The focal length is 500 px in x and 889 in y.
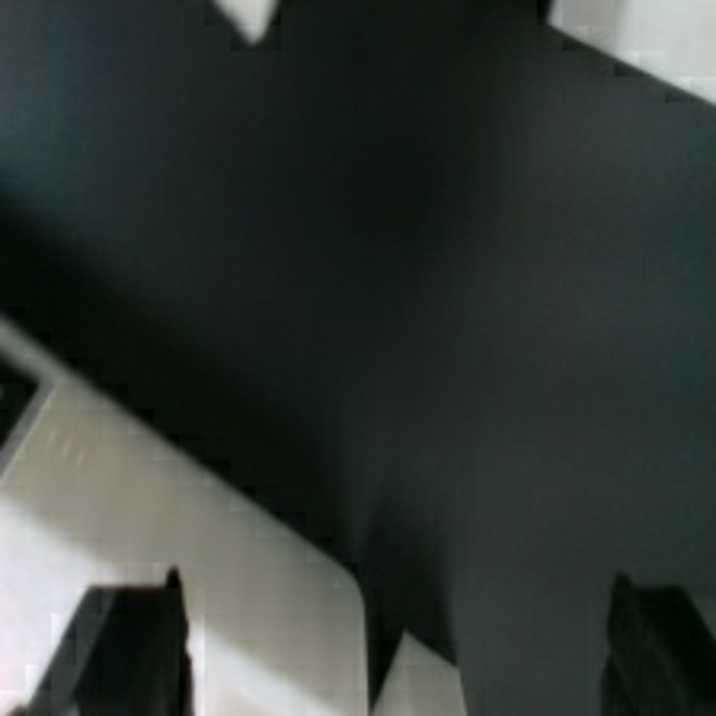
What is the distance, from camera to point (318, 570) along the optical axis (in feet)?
0.47

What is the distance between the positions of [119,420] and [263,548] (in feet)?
0.14

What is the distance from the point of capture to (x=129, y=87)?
113 millimetres

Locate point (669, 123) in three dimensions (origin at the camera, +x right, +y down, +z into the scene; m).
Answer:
(0.075, -0.031, 0.123)

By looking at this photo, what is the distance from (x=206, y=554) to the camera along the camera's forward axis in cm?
12.8

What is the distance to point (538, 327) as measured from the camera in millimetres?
134

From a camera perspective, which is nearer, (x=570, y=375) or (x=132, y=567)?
(x=132, y=567)

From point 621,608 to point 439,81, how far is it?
0.238ft

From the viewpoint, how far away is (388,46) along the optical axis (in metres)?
0.11

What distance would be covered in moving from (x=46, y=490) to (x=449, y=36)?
0.352 feet

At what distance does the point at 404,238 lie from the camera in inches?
4.94

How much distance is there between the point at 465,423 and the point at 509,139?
4.4 centimetres

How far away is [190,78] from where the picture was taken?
11.3 centimetres

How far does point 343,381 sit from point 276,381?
0.02 meters

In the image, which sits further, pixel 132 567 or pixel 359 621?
pixel 359 621

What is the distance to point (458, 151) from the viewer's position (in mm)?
121

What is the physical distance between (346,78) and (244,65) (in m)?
0.02

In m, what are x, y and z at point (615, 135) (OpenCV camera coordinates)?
(0.061, -0.030, 0.123)

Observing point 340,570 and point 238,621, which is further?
point 340,570

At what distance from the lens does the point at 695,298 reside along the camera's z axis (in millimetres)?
135

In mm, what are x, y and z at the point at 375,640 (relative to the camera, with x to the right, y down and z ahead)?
(4, 50, 156)
